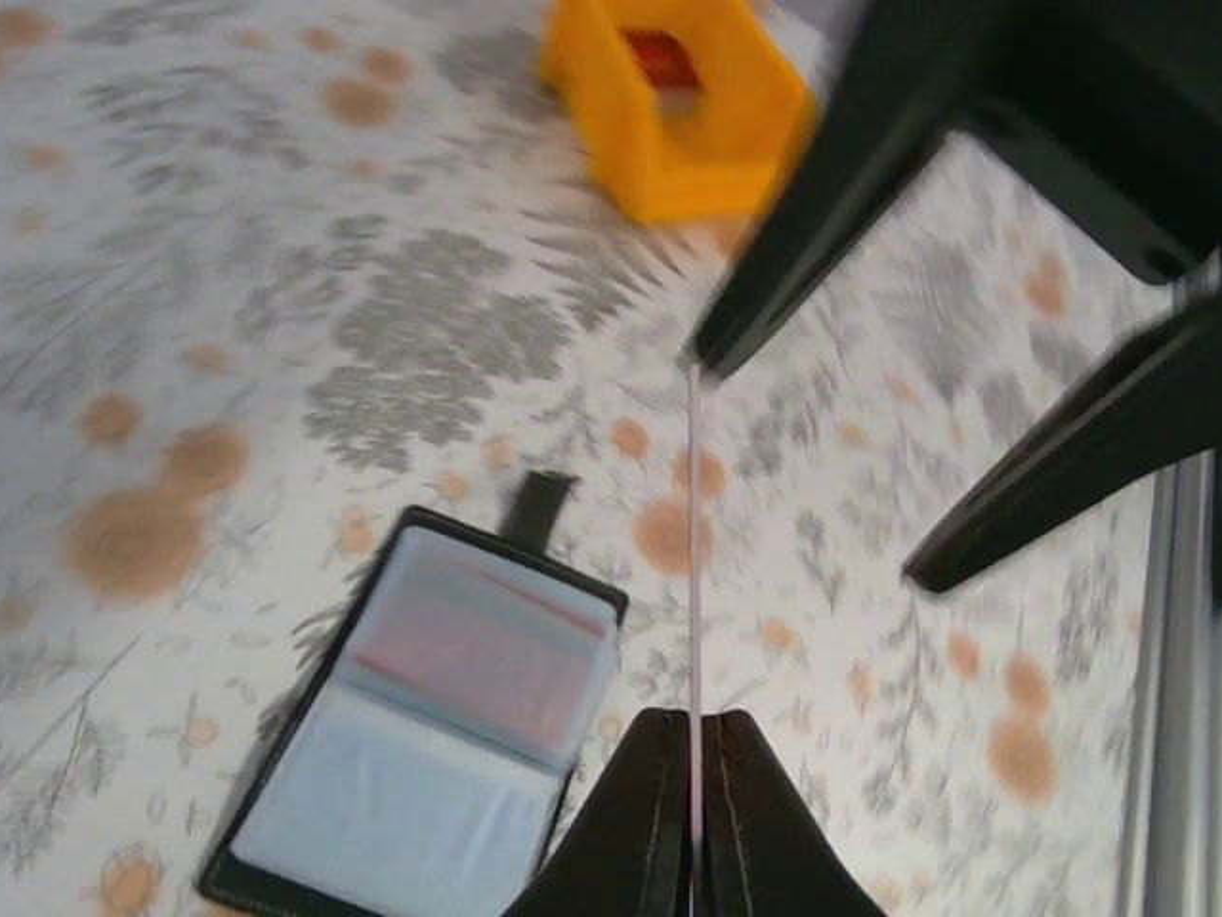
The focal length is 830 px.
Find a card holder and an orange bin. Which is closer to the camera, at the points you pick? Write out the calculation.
Card holder: pixel (394, 816), depth ~ 28.6 cm
Orange bin: pixel (715, 172), depth ~ 47.0 cm
Comparison: 28.6 < 47.0
Answer: card holder
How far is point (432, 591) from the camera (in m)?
0.319
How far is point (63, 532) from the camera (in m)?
0.302
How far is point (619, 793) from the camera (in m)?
0.070
